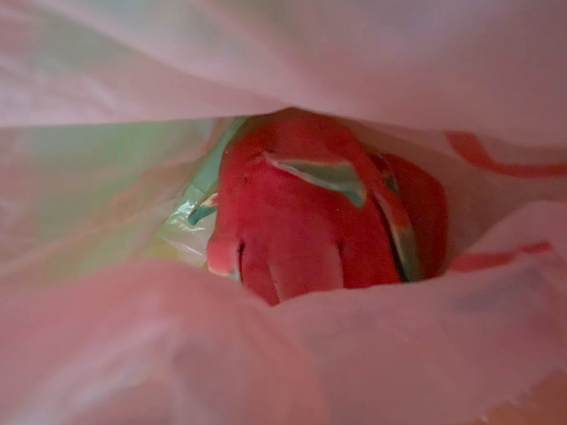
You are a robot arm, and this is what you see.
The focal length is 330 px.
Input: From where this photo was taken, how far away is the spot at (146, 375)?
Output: 6.0 cm.
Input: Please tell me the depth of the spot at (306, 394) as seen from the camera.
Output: 6.8 cm.
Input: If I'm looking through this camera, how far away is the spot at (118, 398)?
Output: 5.9 cm.
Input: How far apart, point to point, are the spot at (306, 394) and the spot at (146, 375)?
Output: 3.2 cm.
